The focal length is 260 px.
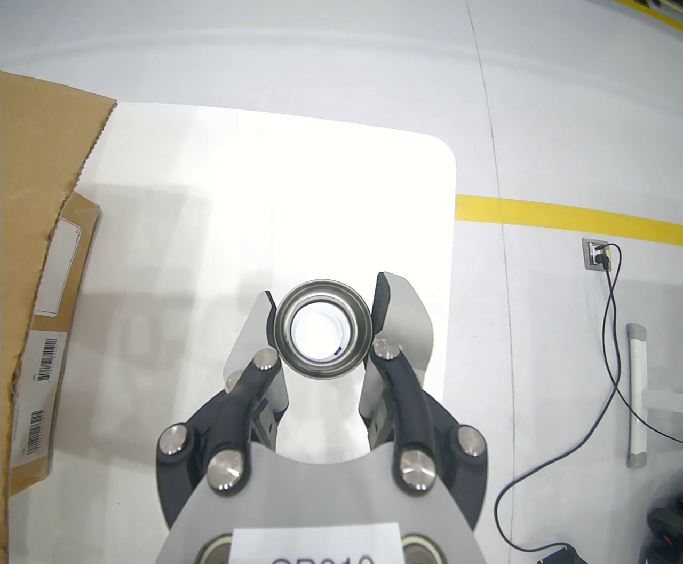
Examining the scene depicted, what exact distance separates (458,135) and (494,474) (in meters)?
1.109

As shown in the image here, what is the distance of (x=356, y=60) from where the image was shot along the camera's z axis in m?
0.973

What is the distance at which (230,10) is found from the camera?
100.2 cm

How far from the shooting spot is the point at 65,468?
0.190 metres

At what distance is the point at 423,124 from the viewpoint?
0.932m

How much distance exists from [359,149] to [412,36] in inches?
49.44

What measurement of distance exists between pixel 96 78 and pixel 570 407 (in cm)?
202.5

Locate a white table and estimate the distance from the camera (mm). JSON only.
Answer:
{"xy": [298, 176], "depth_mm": 230}

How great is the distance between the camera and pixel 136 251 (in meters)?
0.217

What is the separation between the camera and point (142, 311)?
21.1 centimetres

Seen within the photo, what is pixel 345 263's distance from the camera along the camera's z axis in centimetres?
21.9

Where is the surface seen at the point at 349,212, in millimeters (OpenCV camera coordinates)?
(14, -62, 227)

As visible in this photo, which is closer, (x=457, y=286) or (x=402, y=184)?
(x=402, y=184)

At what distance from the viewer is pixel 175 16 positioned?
3.239 ft

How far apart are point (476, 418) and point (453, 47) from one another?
1.429 metres

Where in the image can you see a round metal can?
(323, 331)

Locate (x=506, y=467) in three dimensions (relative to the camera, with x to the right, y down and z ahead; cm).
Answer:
(48.3, 50.7, 69.3)

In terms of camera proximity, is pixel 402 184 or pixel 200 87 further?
pixel 200 87
